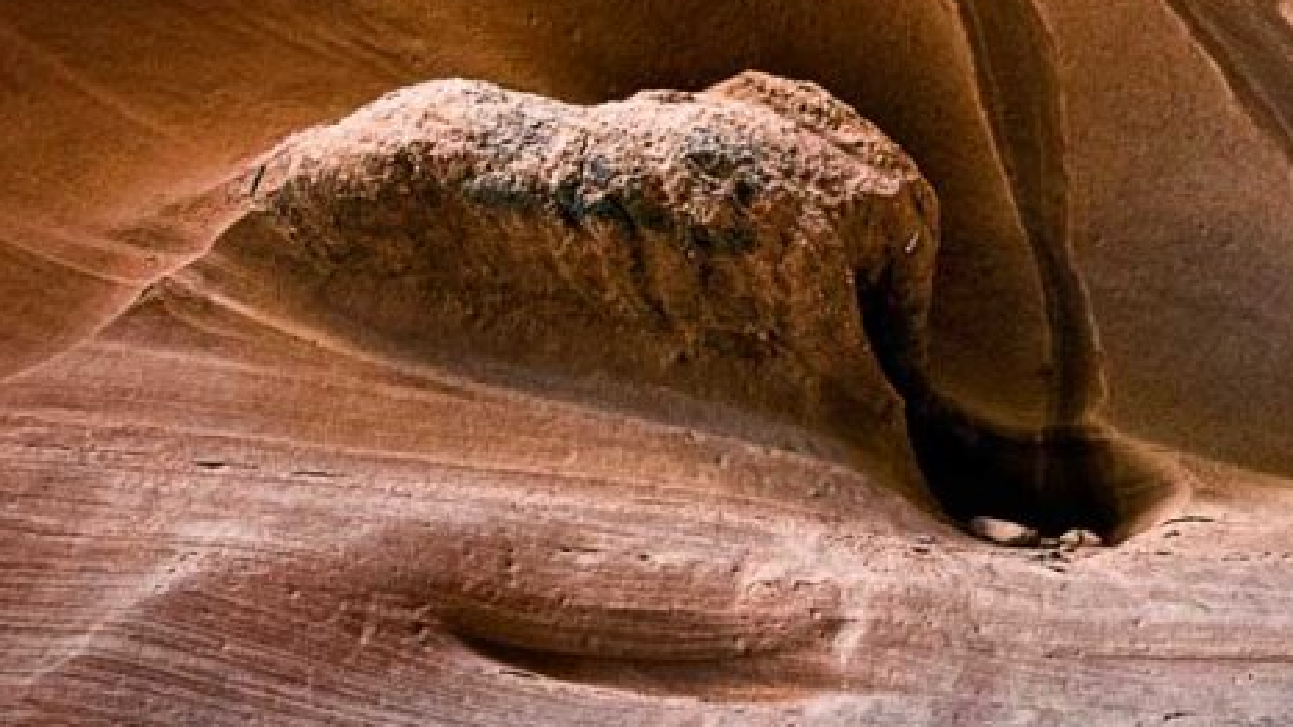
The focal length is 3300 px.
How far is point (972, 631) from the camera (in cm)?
359.5
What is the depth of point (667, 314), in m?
3.90
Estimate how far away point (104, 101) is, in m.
4.07
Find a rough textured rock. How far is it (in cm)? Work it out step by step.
Position in the image: (617, 245)
Edges: (251, 201), (928, 284)
Size in the image = sqrt((928 - 251)**2 + (284 - 201)**2) = 682 px
Physical size ~ 80.0 cm
Depth = focal length * physical size / size in the image = 3300 * 80.0 / 682 = 387.1 cm
